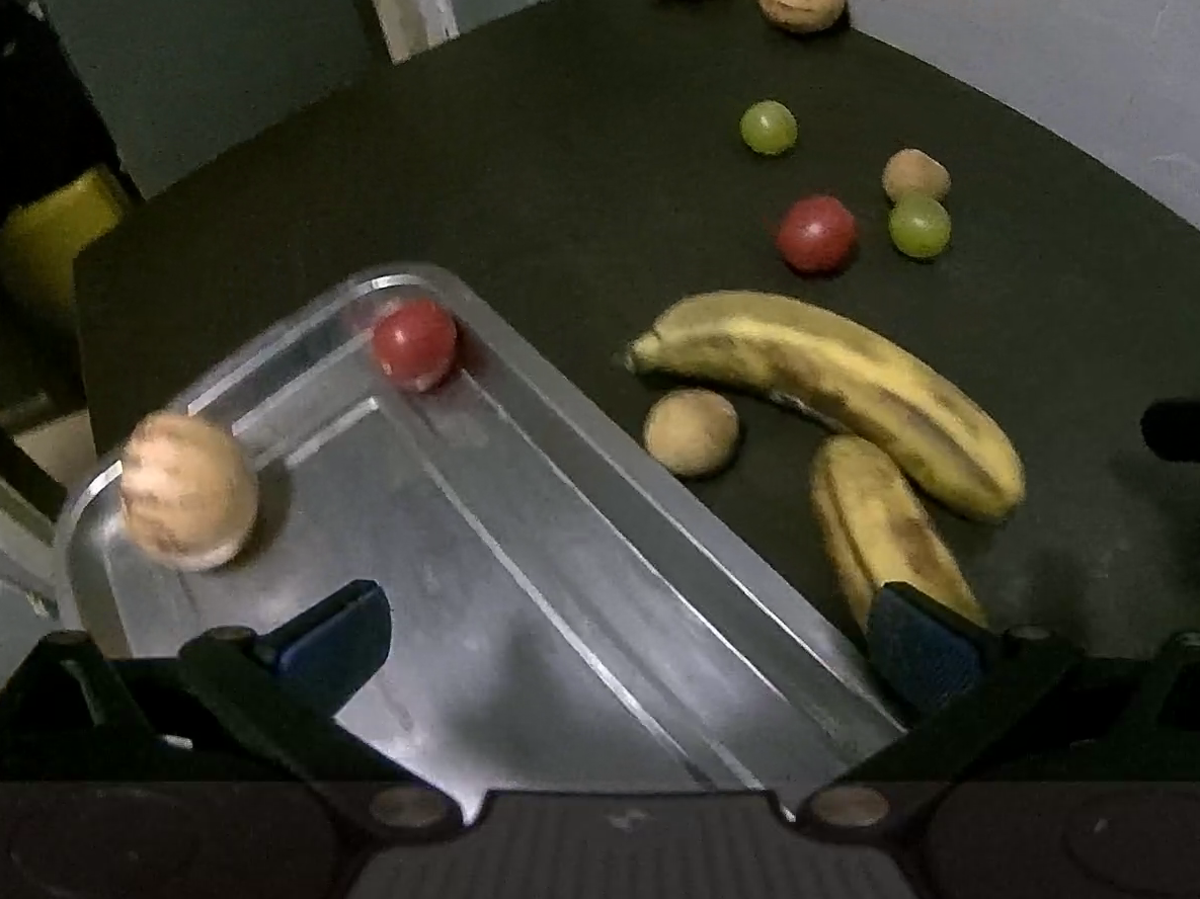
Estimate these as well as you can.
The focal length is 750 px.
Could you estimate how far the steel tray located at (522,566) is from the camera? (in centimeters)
The steel tray located at (522,566) sits about 23.3 cm away.
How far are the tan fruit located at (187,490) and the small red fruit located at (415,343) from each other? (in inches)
About 3.8 in apart.
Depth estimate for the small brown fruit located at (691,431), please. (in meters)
About 0.228 m.
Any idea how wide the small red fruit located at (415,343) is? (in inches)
I'd put it at 1.3 in.
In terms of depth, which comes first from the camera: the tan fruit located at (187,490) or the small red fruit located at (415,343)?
The closer one is the tan fruit.
